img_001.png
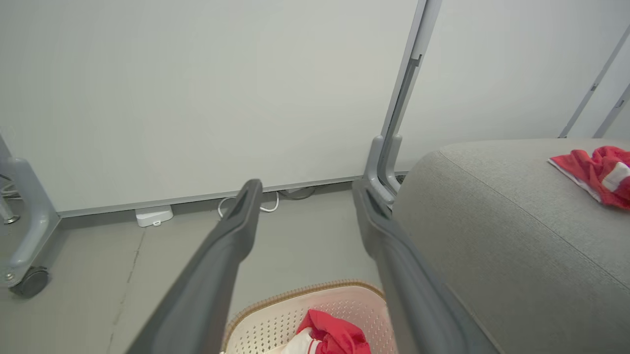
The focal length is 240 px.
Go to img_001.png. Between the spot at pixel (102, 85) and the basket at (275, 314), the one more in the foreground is the basket at (275, 314).
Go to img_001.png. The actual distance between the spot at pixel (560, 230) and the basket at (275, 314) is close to 46 centimetres.
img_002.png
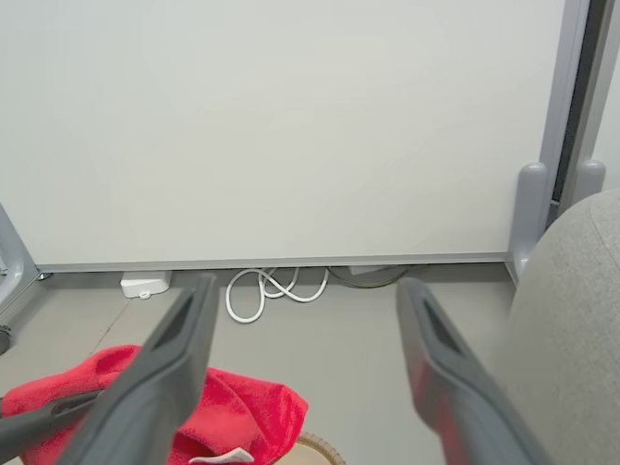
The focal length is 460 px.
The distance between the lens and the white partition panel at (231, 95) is 67 centimetres.
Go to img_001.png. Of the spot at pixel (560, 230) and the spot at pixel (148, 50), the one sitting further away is the spot at pixel (148, 50).
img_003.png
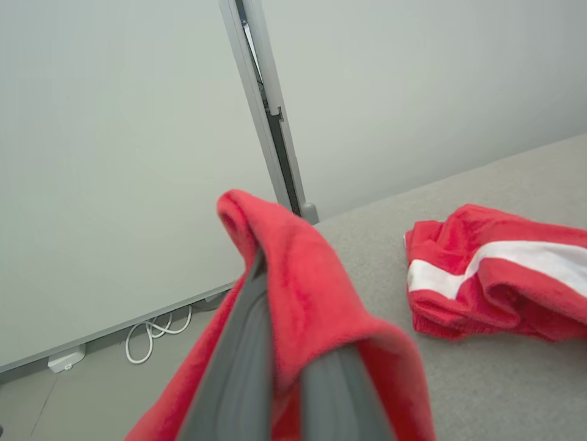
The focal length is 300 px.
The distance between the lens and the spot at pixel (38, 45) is 50 centimetres.
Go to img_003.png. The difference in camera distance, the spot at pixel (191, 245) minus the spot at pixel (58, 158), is 17 centimetres.
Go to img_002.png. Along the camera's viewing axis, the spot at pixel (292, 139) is 70 centimetres out.
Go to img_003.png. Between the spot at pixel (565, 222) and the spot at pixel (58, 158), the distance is 84 centimetres.
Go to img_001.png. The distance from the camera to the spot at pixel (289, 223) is 75 centimetres.
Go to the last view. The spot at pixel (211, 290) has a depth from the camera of 84 centimetres.
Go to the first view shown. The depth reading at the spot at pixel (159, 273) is 56 centimetres.
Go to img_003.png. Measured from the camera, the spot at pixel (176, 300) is 82 centimetres away.
